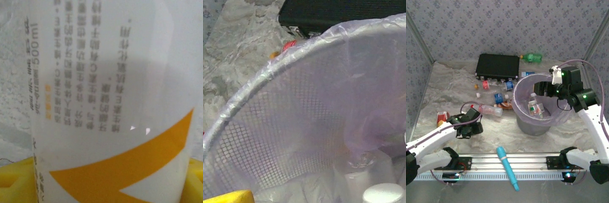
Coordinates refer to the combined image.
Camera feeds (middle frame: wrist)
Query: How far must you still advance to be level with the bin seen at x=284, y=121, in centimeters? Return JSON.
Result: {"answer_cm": 10.1}
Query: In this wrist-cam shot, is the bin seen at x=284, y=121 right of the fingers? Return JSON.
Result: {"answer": false}
